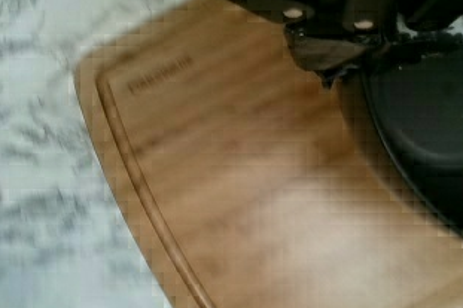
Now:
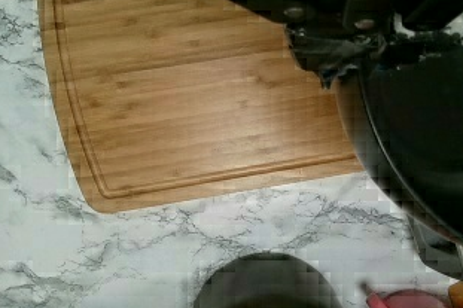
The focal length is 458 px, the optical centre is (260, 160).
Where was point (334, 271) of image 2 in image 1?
out of view
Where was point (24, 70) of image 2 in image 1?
[108, 256]
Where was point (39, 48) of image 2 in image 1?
[117, 218]
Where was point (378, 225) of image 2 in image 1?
out of view
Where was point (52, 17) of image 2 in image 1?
[127, 176]
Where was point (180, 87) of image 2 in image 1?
[322, 206]
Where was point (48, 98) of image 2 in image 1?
[149, 283]
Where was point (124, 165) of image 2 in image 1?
out of view
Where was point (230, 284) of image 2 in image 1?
out of view
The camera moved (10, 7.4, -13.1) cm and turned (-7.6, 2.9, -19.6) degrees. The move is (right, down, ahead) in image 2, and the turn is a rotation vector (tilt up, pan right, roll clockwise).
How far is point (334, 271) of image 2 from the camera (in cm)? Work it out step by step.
In image 1: out of view, so can't triangulate
Depth ≈ 50.3 cm
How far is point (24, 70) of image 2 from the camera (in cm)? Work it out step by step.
In image 1: (108, 256)
Lens distortion: small
Corrected for the turn = (108, 256) rotated by (7.6, -2.9, 19.6) degrees = (71, 136)
Parallax in y = 136 - 70 = 66 px
Pixels from centre = 136 - 160 = -24 px
Depth = (focal length × move down - pixels from centre × move ahead) / parallax = (458 × 7.4 - (-24) × (-13.1)) / 66 = (3389.2 - 314.4) / 66 = 3074.8 / 66 = 46.6 cm
